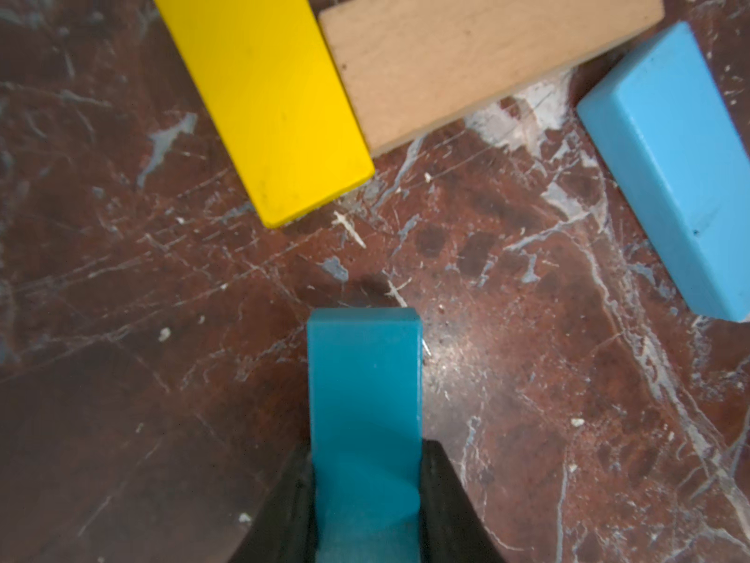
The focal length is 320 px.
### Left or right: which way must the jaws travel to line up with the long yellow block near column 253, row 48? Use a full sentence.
Compared with the jaws, the long yellow block near column 253, row 48 is off to the left.

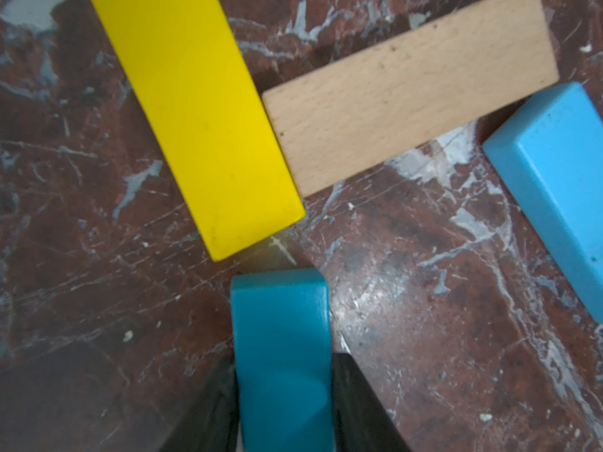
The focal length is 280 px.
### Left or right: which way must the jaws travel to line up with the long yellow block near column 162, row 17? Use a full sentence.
Compared with the jaws, the long yellow block near column 162, row 17 is off to the left.

